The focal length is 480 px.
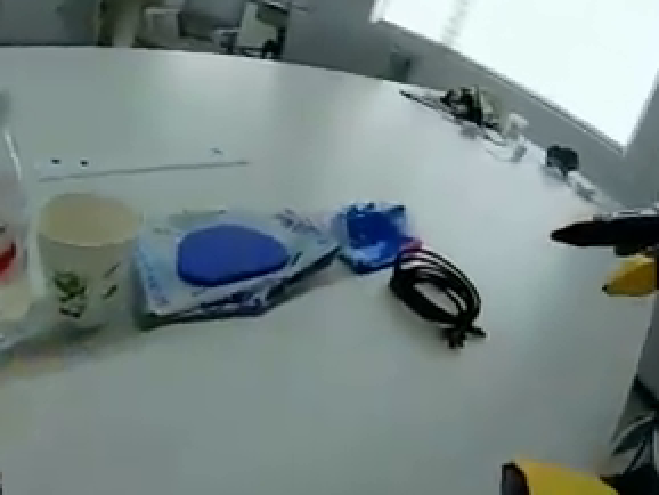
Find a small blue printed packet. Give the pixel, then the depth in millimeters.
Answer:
(370,236), 562 millimeters

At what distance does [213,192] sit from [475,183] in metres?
0.623

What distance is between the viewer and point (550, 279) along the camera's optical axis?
704 millimetres

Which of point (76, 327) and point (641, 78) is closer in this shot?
point (76, 327)

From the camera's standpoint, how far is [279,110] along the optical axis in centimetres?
91.5

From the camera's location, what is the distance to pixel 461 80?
2.524m

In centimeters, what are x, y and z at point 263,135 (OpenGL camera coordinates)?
(-10.4, 18.1, -75.9)

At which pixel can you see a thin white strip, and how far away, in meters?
(140, 167), 0.536 meters

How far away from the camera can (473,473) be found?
0.332 meters

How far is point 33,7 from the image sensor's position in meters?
1.236

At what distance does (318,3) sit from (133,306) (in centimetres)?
320.5

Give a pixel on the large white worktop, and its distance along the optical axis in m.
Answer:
(192,473), 0.254 m

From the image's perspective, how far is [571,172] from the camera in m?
1.674

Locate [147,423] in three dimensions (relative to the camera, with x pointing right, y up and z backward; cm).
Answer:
(-11.1, -11.0, -27.0)

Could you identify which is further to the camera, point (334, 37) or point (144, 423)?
point (334, 37)

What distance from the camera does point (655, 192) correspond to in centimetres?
192.5

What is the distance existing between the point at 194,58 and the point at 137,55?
0.523 ft

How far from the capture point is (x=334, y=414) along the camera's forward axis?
13.25 inches

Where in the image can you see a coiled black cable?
[436, 293]

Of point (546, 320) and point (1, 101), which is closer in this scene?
point (1, 101)

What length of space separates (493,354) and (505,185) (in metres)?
0.686
